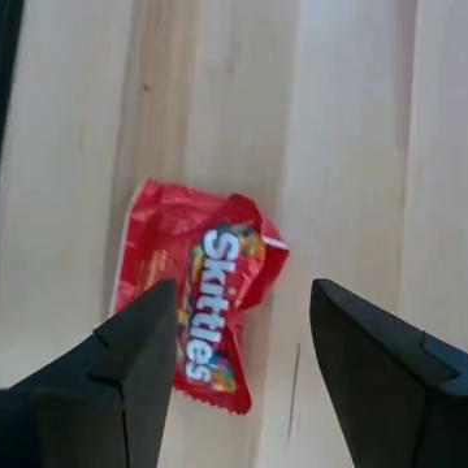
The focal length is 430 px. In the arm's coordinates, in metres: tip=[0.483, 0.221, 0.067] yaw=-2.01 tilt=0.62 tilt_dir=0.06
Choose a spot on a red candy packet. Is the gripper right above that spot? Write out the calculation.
Red candy packet: pixel (200, 241)
Going straight down, the gripper lands at: (292, 305)
Gap right in the picture ≈ -0.033 m
Gap up in the picture ≈ 0.024 m
Picture right, in the arm's axes = (cos(yaw), sin(yaw)) = (cos(-2.01), sin(-2.01)) = (-0.425, -0.905)
Picture up, in the arm's axes = (-sin(yaw), cos(yaw)) = (0.905, -0.425)
Move = gap right · picture right + gap up · picture up = -0.033 · (-0.425, -0.905) + 0.024 · (0.905, -0.425) = (0.036, 0.020) m
Goal = tip + move = (0.483, 0.221) + (0.036, 0.020) = (0.519, 0.241) m
Distance to move = √(0.036² + 0.020²) = 0.041 m
Lined up (within 0.02 m)? 0.041 ≥ 0.02, so no
